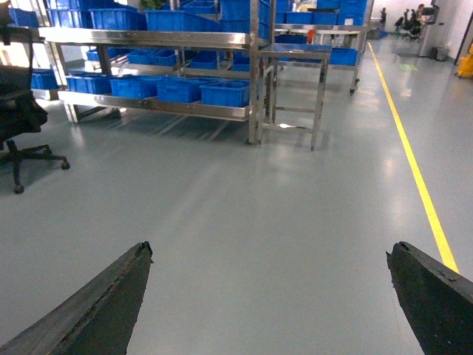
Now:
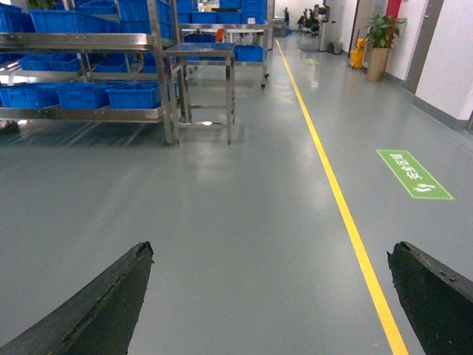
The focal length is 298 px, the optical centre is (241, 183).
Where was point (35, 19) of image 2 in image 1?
[148, 18]
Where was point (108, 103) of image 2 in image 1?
[200, 98]
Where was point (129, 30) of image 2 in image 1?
[228, 30]
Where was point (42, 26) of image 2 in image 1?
[153, 25]
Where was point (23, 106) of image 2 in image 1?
[127, 96]
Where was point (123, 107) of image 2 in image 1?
[212, 104]
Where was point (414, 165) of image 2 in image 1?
out of view
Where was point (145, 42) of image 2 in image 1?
[243, 41]
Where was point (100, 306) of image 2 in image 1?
on the gripper
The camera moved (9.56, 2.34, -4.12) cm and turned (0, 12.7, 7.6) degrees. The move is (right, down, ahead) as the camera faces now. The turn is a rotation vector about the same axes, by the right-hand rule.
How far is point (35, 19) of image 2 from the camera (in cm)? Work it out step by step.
Match in image 1: (148, 18)
Lens distortion: small
With the camera's turn undone = (148, 18) rotated by (0, -12.7, -7.6) degrees = (44, 19)
Parallax in x = 44 - 35 = 9 px, too small to triangulate
Depth by eye ≈ 211.6 cm
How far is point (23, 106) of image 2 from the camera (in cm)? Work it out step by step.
Match in image 1: (127, 96)
Lens distortion: small
With the camera's turn undone = (127, 96) rotated by (0, -12.7, -7.6) degrees = (30, 108)
Parallax in x = 30 - 23 = 7 px, too small to triangulate
Depth by eye ≈ 238.6 cm
